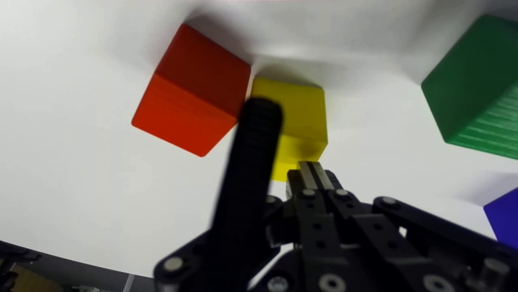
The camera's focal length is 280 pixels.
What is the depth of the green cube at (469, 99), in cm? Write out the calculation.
Actual size ~ 6.5 cm
Edge pixels: (469, 28), (469, 148)
Apparent size = 148 - 28 = 120 px
Depth = focal length * actual size / apparent size = 280 * 6.5 / 120 = 15.2 cm
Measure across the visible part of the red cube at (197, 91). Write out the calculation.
Actual size ~ 6.8 cm
Edge pixels: (173, 144), (219, 45)
Apparent size = sqrt((219 - 173)**2 + (144 - 45)**2) = 109 px
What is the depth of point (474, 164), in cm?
24.0
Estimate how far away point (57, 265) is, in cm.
434.4
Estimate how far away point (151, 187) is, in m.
0.339
